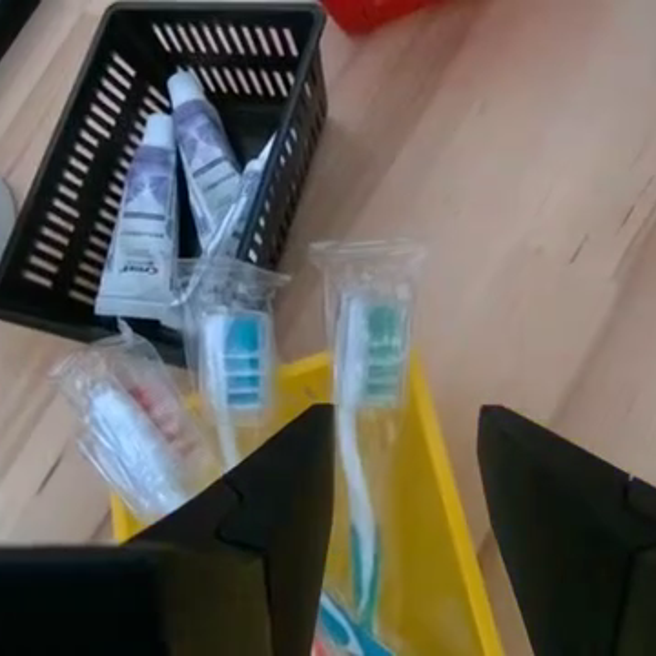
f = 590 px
- Tell me the actual length of the small white tube seen at (135, 292). I need it in millimetres. Number only.
= 97
- Camera-to-small white tube seen at (135, 292) range? I need it in millimetres. Number only.
= 273
- In the real world, how wide is the small white tube seen at (135, 292)? I need it in millimetres. Number only.
= 27
